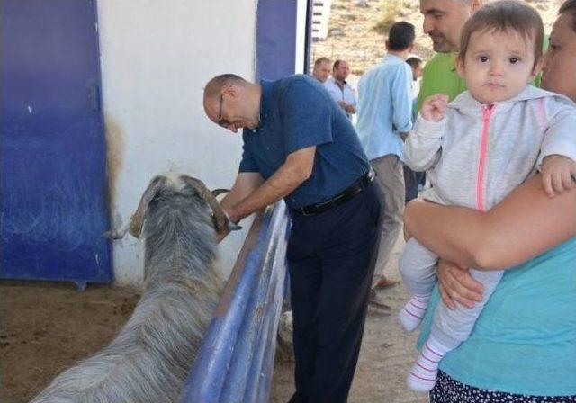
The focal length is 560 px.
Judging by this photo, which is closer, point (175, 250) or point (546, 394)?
point (546, 394)

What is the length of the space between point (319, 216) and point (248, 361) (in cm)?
124

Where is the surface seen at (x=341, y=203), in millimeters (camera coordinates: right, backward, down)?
(282, -2953, 12)

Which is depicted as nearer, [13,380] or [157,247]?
[157,247]

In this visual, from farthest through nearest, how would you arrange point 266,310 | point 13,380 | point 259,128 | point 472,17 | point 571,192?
point 13,380
point 259,128
point 266,310
point 472,17
point 571,192

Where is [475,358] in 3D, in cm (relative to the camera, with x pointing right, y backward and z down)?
(53, -158, 44)

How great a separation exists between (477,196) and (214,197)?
1.70 m

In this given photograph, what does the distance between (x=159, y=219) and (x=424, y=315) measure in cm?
147

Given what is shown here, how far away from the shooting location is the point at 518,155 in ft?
4.96

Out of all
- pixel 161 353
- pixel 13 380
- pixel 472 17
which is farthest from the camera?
pixel 13 380

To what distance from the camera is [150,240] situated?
2.85m

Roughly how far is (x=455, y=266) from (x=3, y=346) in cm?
378

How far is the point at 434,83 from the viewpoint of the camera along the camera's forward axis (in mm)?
2510

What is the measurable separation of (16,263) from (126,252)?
0.98 m

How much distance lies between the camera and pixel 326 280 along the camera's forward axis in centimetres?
304

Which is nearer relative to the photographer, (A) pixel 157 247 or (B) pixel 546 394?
(B) pixel 546 394

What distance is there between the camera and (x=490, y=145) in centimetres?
155

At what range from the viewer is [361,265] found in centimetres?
305

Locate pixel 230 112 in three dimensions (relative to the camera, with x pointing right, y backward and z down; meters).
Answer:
(-0.29, -2.89, -0.46)

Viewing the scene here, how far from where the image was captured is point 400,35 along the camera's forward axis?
519 centimetres

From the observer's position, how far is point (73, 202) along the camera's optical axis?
487 cm

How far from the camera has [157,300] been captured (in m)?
2.38

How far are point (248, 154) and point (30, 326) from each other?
8.54 ft
